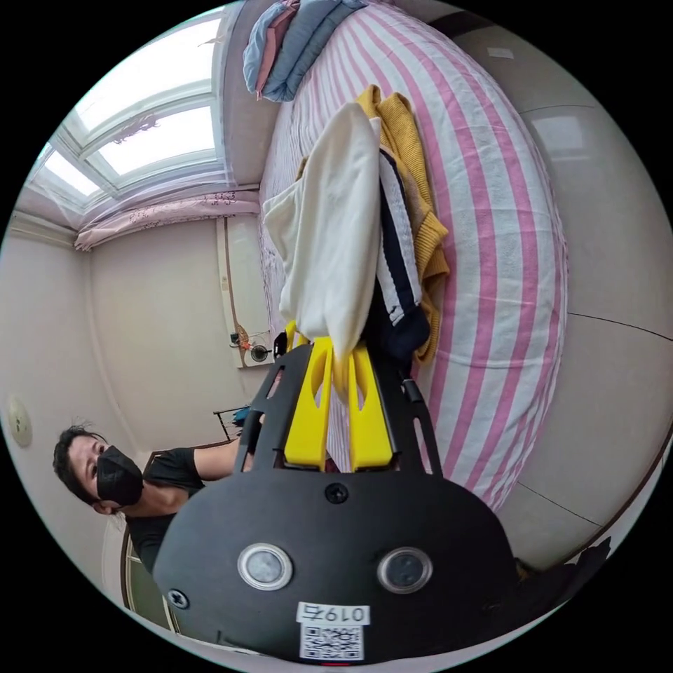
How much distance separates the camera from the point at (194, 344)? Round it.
~2.10 m
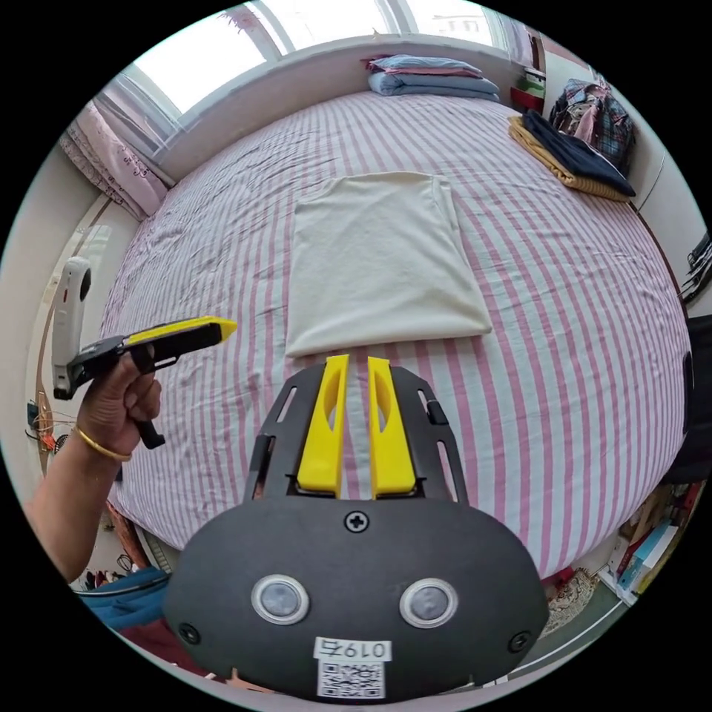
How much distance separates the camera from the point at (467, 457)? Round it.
~0.20 m
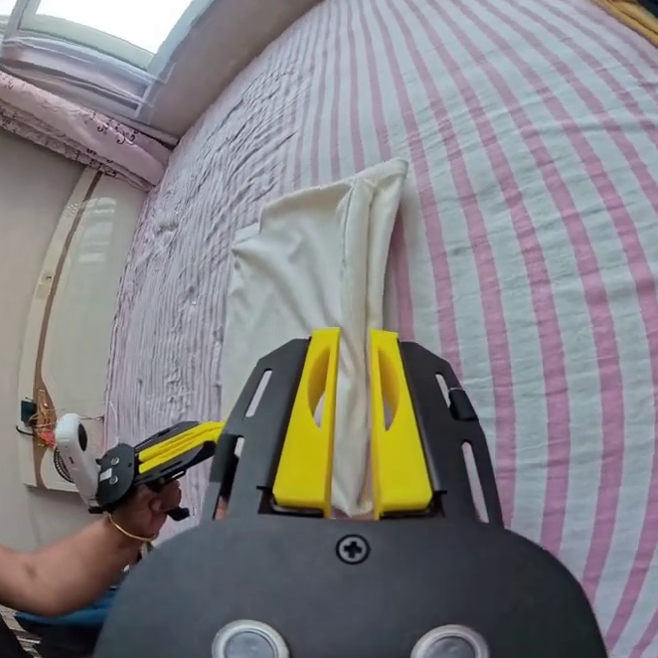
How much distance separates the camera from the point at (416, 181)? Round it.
~0.23 m
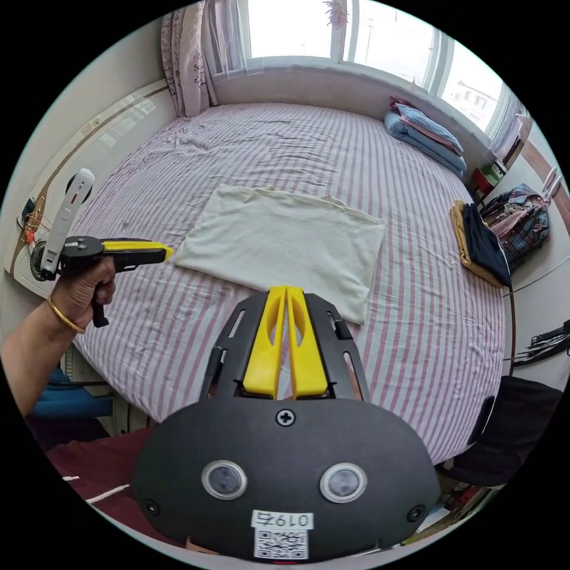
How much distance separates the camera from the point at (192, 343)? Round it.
~0.34 m
